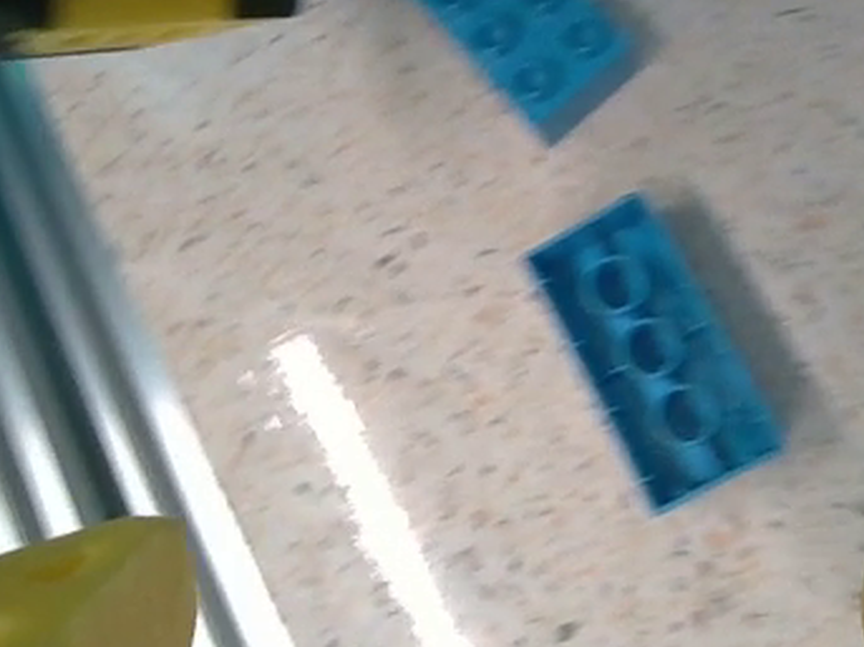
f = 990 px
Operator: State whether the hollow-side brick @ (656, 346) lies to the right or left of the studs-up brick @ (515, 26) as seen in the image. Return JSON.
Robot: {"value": "right"}
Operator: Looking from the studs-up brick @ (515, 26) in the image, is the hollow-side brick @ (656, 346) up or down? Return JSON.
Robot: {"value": "down"}
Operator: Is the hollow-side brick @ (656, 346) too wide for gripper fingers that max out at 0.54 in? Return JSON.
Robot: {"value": true}
